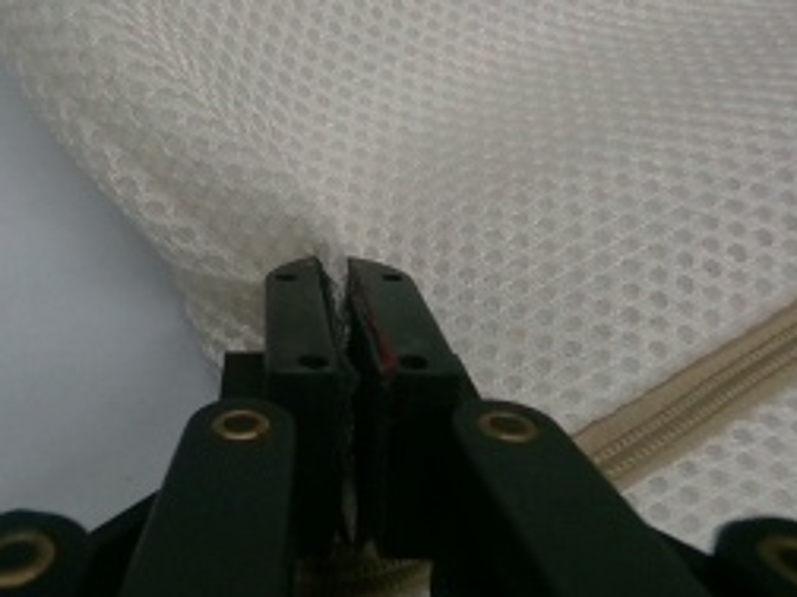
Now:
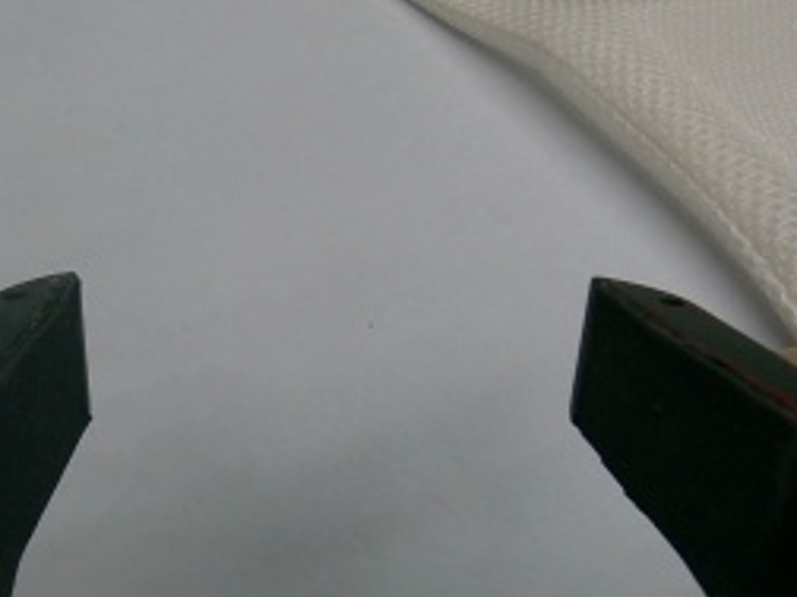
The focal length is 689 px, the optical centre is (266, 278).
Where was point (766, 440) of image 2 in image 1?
on the gripper
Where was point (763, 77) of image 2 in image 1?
out of view
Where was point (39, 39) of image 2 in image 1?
out of view
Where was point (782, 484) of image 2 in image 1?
on the gripper
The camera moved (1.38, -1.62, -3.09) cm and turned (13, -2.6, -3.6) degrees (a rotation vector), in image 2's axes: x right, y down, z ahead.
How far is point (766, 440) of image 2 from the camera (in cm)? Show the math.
In image 1: it moves with the camera, so can't triangulate
Estimated depth ≈ 6.7 cm
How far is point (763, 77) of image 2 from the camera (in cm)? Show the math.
In image 1: out of view, so can't triangulate
Estimated depth ≈ 23.1 cm
